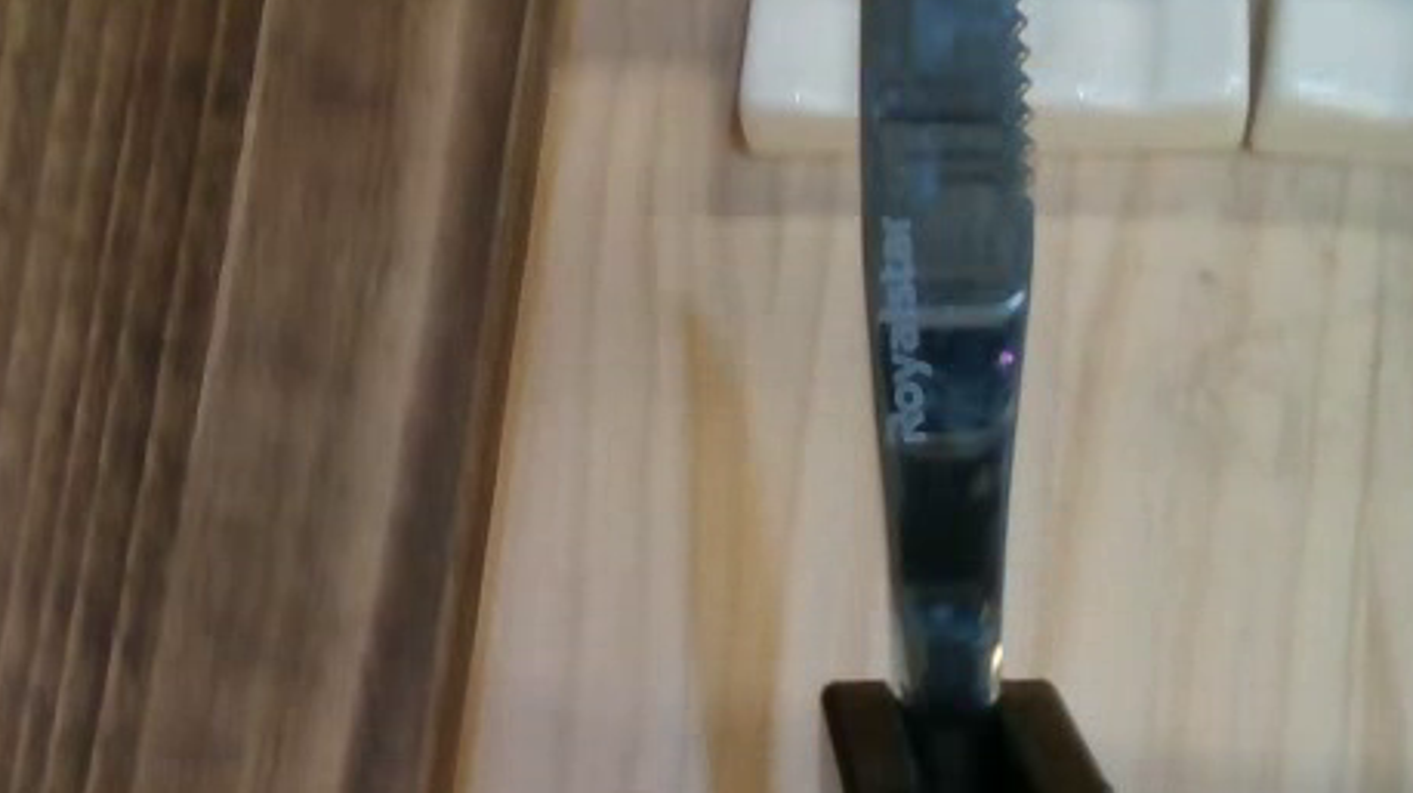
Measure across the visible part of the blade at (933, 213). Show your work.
Actual span ≈ 1.3 cm
Endpoints: (864, 216), (1027, 210)
Apparent span = sqrt((1027 - 864)^2 + (216 - 210)^2) = 163 px
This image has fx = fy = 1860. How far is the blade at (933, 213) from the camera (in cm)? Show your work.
Depth = focal length * actual span / apparent span = 1860 * 1.3 / 163 = 14.8 cm
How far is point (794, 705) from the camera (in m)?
0.395
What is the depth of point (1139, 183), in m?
0.408
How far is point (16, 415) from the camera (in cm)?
32.4
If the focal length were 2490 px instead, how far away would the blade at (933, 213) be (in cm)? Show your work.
Depth = focal length * actual span / apparent span = 2490 * 1.3 / 163 = 19.9 cm
